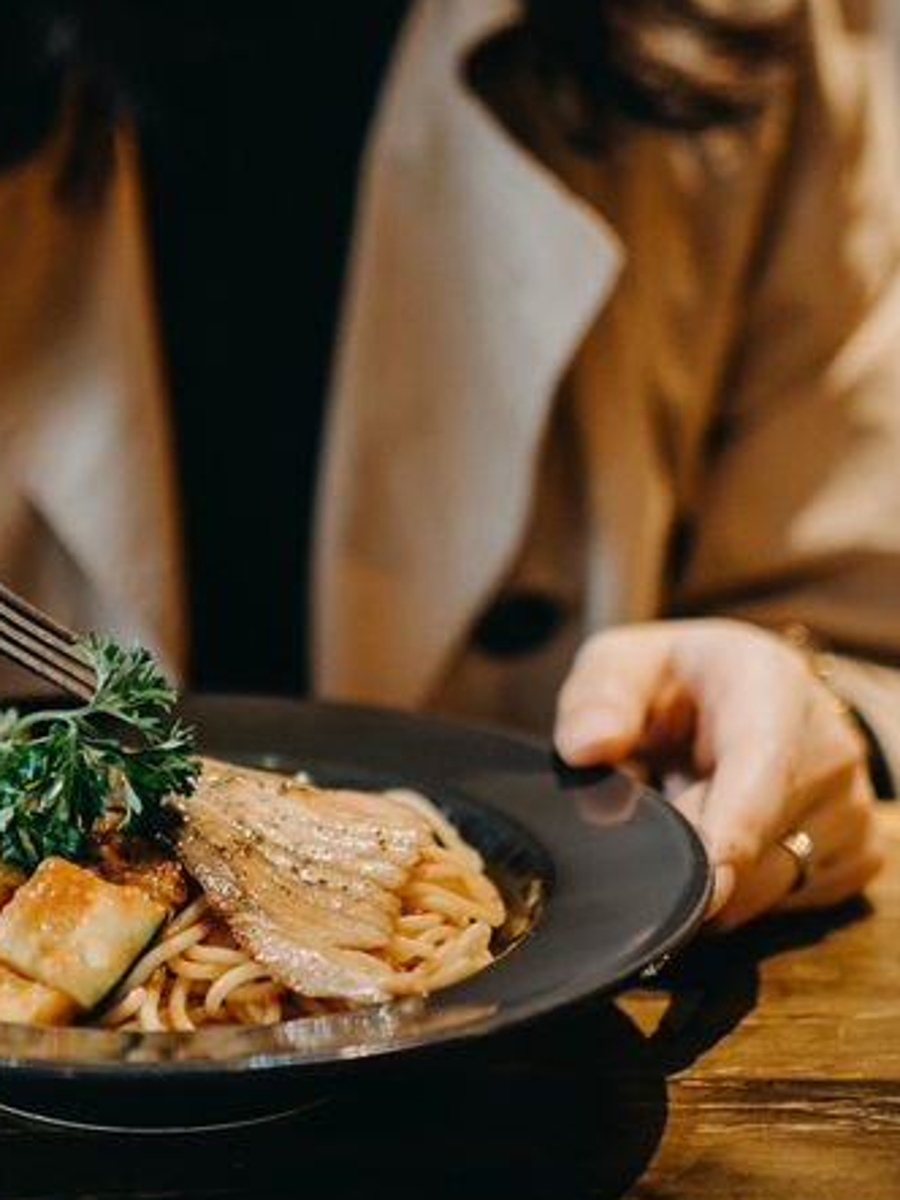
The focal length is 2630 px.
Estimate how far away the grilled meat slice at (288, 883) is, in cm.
51.4
